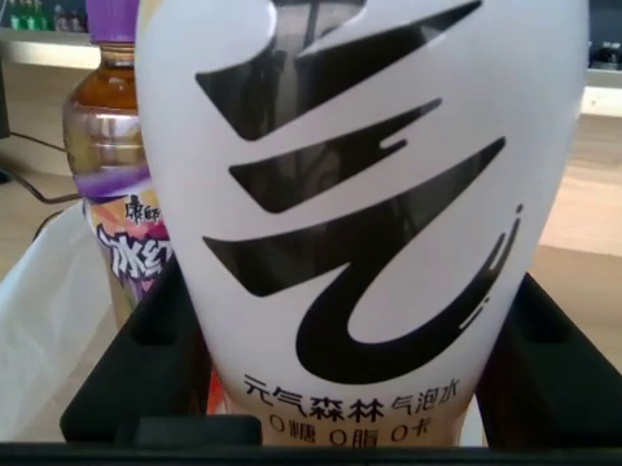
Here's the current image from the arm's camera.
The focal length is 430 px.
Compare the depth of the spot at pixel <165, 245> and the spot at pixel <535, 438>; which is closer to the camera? spot at pixel <535, 438>
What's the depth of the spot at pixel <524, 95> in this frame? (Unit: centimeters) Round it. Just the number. 5
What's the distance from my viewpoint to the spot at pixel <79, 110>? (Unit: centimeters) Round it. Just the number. 16
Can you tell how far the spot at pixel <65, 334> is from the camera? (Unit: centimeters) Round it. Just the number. 22
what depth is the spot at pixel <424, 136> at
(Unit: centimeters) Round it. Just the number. 5
